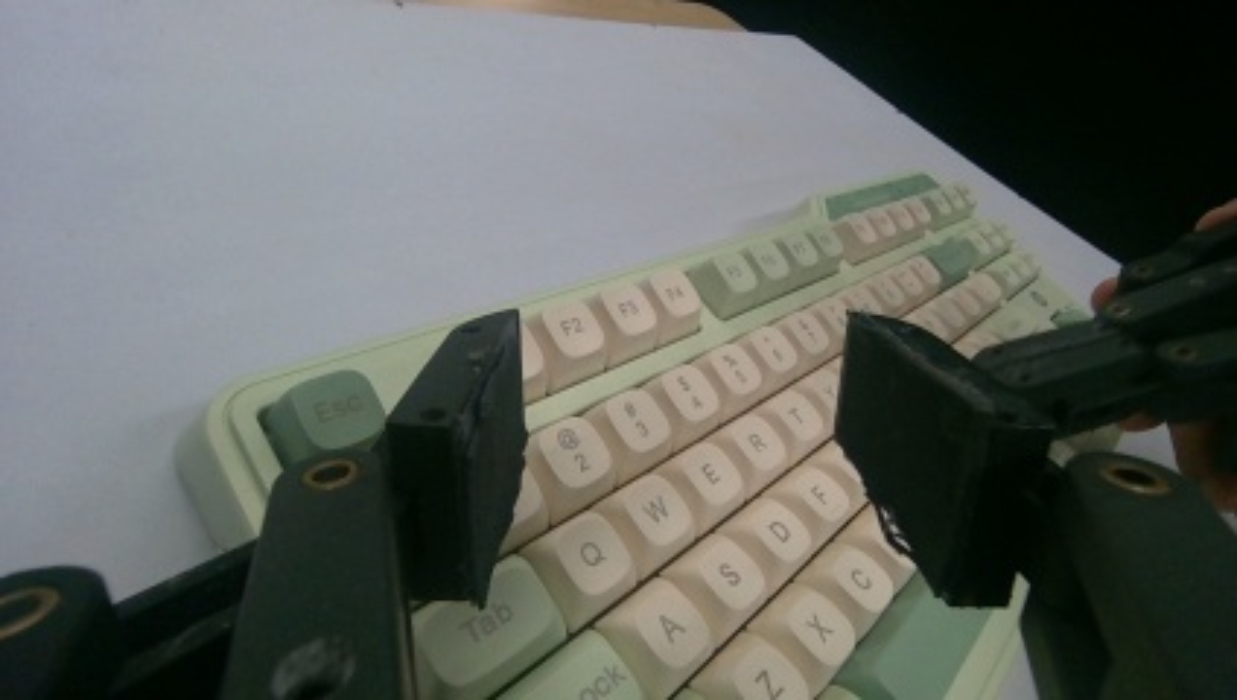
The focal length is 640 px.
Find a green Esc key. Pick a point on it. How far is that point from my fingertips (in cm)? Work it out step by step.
Where the fingertips would meet: pixel (675, 361), depth ≈ 11.2 cm
Green Esc key: pixel (325, 415), depth ≈ 11.2 cm
Ahead = object depth - fingertip depth = 11.2 - 11.2 = 0.0 cm
Right of the fingertips ≈ -6.2 cm
Down from the fingertips ≈ 1.0 cm
Total distance = √(ahead² + right² + down²) = √(0.0² + (-6.2)² + 1.0²) = 6.3 cm
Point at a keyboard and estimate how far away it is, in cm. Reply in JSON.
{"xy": [701, 576], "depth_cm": 12.6}
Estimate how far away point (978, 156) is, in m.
0.60
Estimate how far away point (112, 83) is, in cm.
20.8
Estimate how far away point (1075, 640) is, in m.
0.06
